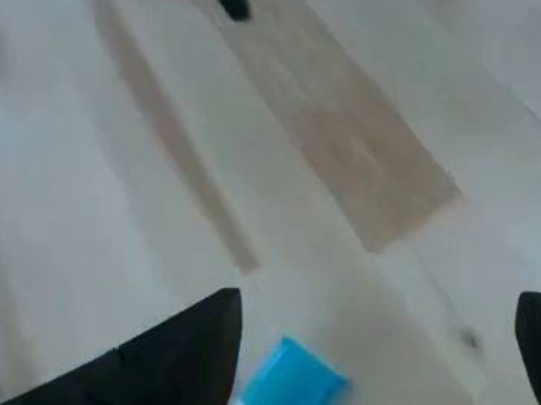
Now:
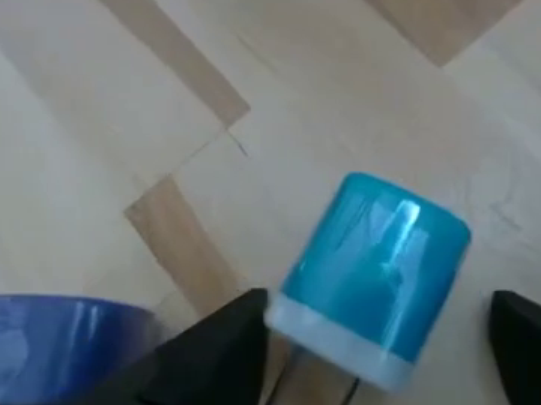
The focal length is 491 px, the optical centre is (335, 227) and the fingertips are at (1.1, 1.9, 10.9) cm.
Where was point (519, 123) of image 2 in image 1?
[414, 303]
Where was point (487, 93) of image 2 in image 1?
[398, 278]
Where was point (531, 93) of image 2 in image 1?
[425, 284]
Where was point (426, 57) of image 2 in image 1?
[362, 246]
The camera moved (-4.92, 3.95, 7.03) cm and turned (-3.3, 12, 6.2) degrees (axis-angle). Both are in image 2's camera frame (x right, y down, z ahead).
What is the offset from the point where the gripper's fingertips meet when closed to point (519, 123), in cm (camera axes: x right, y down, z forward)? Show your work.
Same point in image 1: (414, 303)
Lens distortion: small
With the camera's turn undone = (414, 303) rotated by (3.3, -12, -6.2) degrees = (317, 270)
Disparity in x = 317 - 519 = -202 px
Pixels from centre = 317 - 335 = -18 px
Depth = (focal length * move right - pixels from centre * move ahead) / disparity = (491 * (-4.92) - (-18) * 7.03) / (-202) = (-2415.72 - (-126.54)) / (-202) = -2289.18 / (-202) = 11.3 cm
Right of the camera = (x - centre x) * depth / focal length = (519 - 335) * 11.3 / 491 = 4.2 cm
Down from the camera = (y - centre y) * depth / focal length = (123 - 227) * 11.3 / 491 = -2.4 cm
Offset = (right, down, depth) - fingertips = (4.2, -2.4, 11.3) - (1.1, 1.9, 10.9) = (3.1, -4.3, 0.4) cm
Would the fingertips close on that exact spot? no
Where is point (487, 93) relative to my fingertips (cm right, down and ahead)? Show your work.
Same point in image 1: (398, 278)
Lens distortion: small
With the camera's turn undone = (398, 278) rotated by (3.3, -12, -6.2) degrees = (298, 248)
Disparity in x = 298 - 487 = -189 px
Pixels from centre = 298 - 335 = -37 px
Depth = (focal length * move right - pixels from centre * move ahead) / disparity = (491 * (-4.92) - (-37) * 7.03) / (-189) = (-2415.72 - (-260.11)) / (-189) = -2155.61 / (-189) = 11.4 cm
Right of the camera = (x - centre x) * depth / focal length = (487 - 335) * 11.4 / 491 = 3.5 cm
Down from the camera = (y - centre y) * depth / focal length = (93 - 227) * 11.4 / 491 = -3.1 cm
Offset = (right, down, depth) - fingertips = (3.5, -3.1, 11.4) - (1.1, 1.9, 10.9) = (2.4, -5.0, 0.5) cm
Would the fingertips close on that exact spot? no
